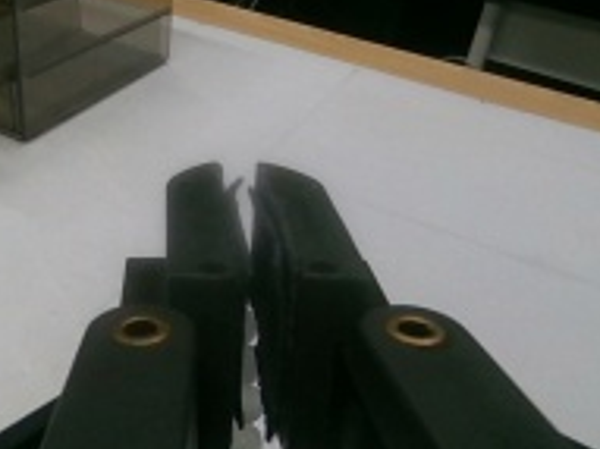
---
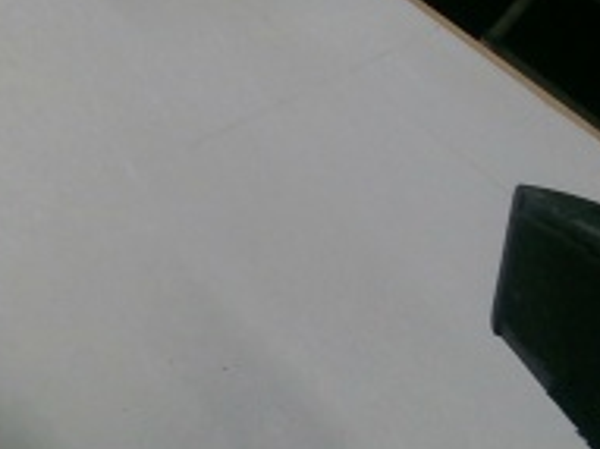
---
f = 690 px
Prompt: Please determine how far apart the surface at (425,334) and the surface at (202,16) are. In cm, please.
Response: roughly 16.0 cm

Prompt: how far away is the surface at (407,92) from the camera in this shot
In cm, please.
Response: roughly 34.3 cm

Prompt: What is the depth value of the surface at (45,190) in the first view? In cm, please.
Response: roughly 29.7 cm

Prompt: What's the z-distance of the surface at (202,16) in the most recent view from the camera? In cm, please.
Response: roughly 28.5 cm

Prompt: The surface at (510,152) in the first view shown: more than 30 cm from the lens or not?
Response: yes

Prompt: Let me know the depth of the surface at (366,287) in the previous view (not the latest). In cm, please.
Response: roughly 8.0 cm

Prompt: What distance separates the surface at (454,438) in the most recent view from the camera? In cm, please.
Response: roughly 19.1 cm

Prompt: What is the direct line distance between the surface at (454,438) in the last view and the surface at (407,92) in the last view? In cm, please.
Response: roughly 19.5 cm

